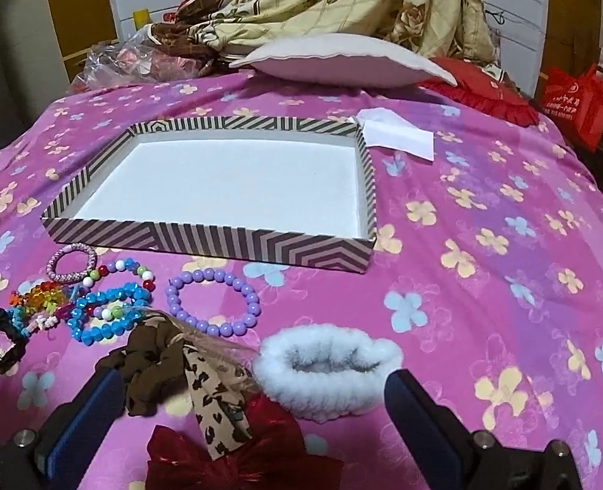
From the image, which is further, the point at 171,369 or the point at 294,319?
the point at 294,319

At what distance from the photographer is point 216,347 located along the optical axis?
160 mm

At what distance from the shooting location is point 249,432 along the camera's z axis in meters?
0.14

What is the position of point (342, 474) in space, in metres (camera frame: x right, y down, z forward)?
(0.030, 0.131, 0.148)

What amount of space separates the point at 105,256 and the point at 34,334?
4.11 inches

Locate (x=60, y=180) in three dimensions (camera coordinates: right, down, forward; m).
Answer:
(-0.352, -0.109, 0.366)

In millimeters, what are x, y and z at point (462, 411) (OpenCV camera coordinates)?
(115, 108, 175)

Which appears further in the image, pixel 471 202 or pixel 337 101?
pixel 337 101

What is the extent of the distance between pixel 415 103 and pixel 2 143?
1.60m

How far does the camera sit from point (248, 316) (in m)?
0.22

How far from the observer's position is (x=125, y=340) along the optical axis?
0.20m

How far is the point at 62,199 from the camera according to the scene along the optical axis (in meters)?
0.28

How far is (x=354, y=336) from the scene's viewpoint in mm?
168

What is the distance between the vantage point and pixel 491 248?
0.29 meters

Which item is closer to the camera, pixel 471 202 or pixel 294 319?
pixel 294 319

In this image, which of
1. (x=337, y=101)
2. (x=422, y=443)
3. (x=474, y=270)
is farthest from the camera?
(x=337, y=101)

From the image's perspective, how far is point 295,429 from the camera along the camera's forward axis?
14.7cm

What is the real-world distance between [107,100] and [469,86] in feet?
2.98

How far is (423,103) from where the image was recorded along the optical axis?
0.54 meters

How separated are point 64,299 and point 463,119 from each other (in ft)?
2.17

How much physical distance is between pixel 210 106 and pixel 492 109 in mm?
631

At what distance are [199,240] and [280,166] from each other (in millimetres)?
164

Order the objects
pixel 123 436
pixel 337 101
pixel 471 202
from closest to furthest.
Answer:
pixel 123 436
pixel 471 202
pixel 337 101
